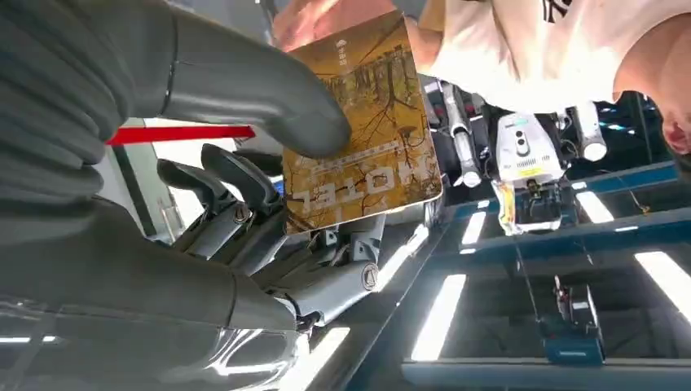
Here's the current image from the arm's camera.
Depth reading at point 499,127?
179 cm
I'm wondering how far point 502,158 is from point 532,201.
30 cm
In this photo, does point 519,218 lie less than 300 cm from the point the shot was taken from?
yep
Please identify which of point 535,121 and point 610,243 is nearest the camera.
point 535,121
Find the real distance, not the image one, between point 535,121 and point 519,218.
51 cm
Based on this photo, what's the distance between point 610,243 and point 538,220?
248 cm
